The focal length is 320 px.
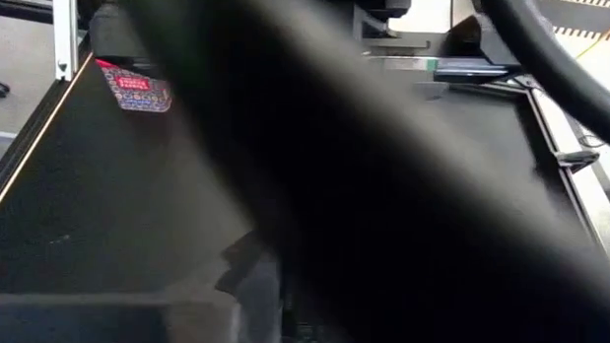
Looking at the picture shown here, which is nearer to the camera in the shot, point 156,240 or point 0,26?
point 156,240

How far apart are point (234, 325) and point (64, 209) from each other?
0.395 meters

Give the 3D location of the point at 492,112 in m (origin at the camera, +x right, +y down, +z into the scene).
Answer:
(0.336, -0.105, 0.568)

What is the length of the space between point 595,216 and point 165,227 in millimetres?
591

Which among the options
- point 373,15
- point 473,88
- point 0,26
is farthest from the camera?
point 0,26

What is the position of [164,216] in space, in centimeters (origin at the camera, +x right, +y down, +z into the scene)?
(-16.6, 5.3, 38.0)

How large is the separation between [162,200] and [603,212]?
62.2 cm

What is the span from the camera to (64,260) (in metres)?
0.338

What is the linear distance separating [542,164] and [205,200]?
531 millimetres

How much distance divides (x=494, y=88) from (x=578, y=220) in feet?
0.881

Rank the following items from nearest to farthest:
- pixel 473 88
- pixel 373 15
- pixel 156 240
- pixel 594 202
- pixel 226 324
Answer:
pixel 226 324 < pixel 373 15 < pixel 156 240 < pixel 594 202 < pixel 473 88

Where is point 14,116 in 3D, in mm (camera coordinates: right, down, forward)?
(-1280, -241, 1425)

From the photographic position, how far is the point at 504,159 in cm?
51.1

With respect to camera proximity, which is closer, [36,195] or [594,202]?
[36,195]

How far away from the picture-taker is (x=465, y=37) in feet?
0.504

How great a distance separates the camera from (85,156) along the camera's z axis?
407 mm

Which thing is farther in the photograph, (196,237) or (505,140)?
(505,140)

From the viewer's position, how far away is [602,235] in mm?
439

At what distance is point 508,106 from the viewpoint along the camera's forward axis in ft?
1.914

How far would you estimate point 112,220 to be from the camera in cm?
36.9

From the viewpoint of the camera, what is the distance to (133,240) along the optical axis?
0.360 meters

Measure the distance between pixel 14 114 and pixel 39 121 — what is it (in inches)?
54.50

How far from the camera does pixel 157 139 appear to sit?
43.5 cm
